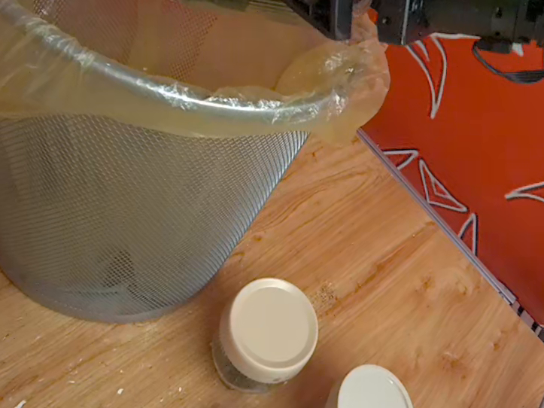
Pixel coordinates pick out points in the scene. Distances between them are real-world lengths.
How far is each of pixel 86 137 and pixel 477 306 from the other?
0.550 meters

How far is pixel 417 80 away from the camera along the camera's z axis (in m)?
0.768

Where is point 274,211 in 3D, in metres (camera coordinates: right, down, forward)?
(0.009, 0.009, 0.623)

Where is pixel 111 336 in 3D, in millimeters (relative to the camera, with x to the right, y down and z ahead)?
(-133, 108, 475)

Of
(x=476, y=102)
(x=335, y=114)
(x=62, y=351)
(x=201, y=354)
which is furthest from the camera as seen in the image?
(x=476, y=102)

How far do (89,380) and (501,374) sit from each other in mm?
470

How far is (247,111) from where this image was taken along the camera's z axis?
0.275 metres

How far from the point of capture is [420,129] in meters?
0.795

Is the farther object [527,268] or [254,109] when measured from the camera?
[527,268]

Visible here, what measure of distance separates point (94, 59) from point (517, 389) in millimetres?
592

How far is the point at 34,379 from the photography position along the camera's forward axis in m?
0.436

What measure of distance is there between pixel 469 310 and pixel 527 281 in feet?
0.552

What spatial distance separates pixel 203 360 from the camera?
0.488m

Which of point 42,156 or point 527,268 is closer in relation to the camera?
point 42,156

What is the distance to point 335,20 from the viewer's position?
0.242 metres

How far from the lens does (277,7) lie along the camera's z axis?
0.297m

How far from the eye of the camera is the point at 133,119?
27.5 centimetres

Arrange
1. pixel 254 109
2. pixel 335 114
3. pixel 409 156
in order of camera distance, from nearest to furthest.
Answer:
pixel 254 109 < pixel 335 114 < pixel 409 156

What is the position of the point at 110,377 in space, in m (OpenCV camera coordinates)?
(-0.128, 0.135, 0.453)

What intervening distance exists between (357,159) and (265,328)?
1.220ft

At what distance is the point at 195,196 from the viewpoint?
1.167ft

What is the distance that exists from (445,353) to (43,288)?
0.430m

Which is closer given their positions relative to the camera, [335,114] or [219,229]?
[335,114]
